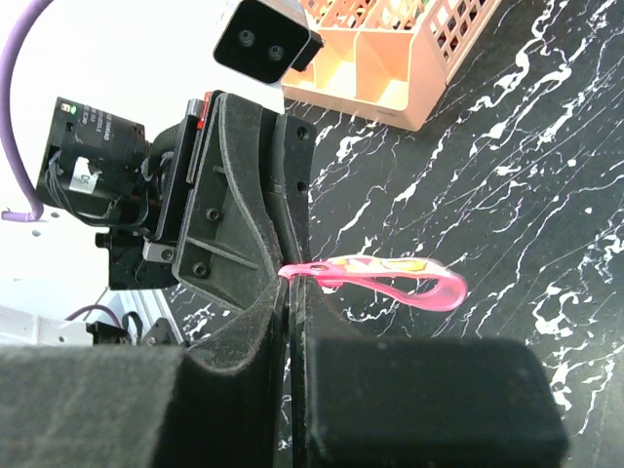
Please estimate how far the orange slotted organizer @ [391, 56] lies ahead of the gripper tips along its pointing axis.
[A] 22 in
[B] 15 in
[B] 15 in

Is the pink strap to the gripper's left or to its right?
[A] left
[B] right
[B] right

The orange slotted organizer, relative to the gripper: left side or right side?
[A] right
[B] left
[A] right

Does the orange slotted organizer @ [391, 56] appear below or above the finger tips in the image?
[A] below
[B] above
[B] above

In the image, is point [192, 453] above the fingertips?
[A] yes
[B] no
[B] no

